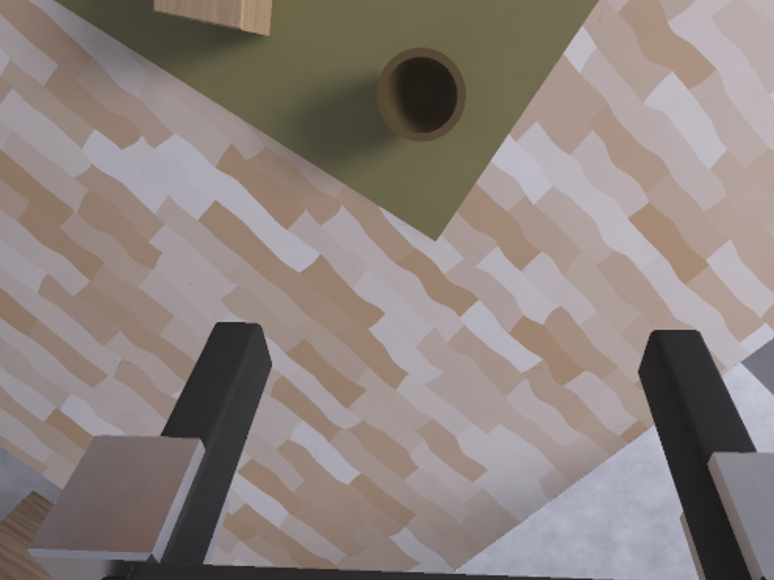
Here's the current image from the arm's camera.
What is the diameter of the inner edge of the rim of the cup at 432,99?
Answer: 4.1 centimetres
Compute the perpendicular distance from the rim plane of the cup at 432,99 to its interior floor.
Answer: 3.5 centimetres
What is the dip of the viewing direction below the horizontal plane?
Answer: 68 degrees
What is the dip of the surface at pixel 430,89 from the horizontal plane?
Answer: 0 degrees
